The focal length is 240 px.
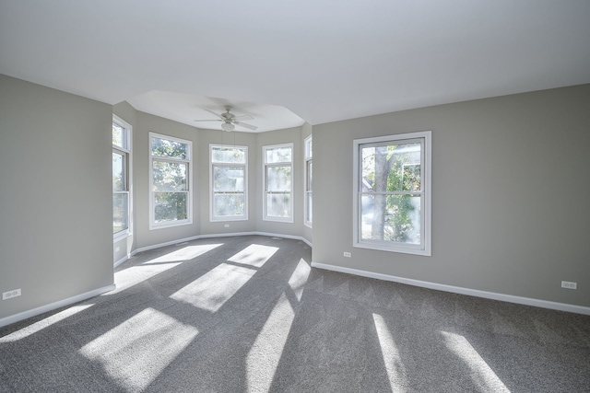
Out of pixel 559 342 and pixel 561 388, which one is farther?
pixel 559 342

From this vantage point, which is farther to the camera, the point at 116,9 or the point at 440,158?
the point at 440,158

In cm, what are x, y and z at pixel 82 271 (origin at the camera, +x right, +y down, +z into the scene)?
(-264, 93, 296)

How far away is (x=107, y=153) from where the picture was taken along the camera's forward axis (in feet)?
10.4

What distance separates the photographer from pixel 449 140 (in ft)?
10.5

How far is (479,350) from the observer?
204 cm

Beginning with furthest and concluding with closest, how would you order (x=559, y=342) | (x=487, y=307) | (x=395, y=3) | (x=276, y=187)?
(x=276, y=187) > (x=487, y=307) > (x=559, y=342) > (x=395, y=3)

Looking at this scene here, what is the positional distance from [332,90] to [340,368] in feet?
9.08

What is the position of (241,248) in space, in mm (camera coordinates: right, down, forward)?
(-1172, 1162, 5273)

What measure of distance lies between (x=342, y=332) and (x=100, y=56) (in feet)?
11.0

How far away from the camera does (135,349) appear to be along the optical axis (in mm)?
2035

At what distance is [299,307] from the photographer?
2771 millimetres

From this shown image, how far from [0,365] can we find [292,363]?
7.37 feet

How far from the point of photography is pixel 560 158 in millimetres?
2705

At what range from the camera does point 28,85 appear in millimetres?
2500

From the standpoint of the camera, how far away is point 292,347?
2.07 meters

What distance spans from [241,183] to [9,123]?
15.0ft

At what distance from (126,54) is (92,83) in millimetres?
903

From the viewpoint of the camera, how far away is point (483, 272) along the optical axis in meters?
3.04

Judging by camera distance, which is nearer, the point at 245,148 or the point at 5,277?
the point at 5,277

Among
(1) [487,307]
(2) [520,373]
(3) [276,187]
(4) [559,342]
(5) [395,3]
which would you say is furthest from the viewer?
(3) [276,187]

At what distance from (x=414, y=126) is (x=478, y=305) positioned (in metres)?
2.41

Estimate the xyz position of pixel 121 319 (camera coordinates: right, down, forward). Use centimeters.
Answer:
(-182, 129, 249)
